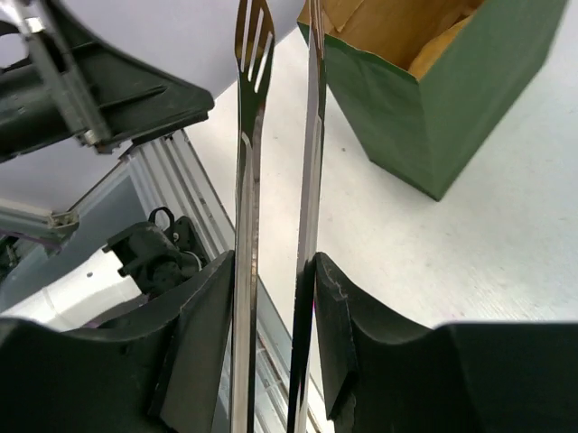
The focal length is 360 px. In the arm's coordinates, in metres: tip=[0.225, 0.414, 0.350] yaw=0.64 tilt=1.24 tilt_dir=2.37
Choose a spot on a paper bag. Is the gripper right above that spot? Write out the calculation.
Paper bag: pixel (424, 118)
Where the gripper would land: (395, 311)
Offset right in the image ~ 0.063 m
Offset up in the image ~ 0.119 m
Image right, in the arm's axes = (cos(yaw), sin(yaw)) = (cos(0.64), sin(0.64)) = (0.802, 0.597)
Image up, in the arm's axes = (-sin(yaw), cos(yaw)) = (-0.597, 0.802)
Move = offset right * image right + offset up * image up = 0.063 * (0.802, 0.597) + 0.119 * (-0.597, 0.802) = (-0.021, 0.133) m
Target = tip + move = (0.225, 0.414) + (-0.021, 0.133) = (0.204, 0.547) m
Length of the move = sqrt((-0.021)**2 + 0.133**2) = 0.135 m
Lined up (within 0.02 m)? 0.135 >= 0.02, so no
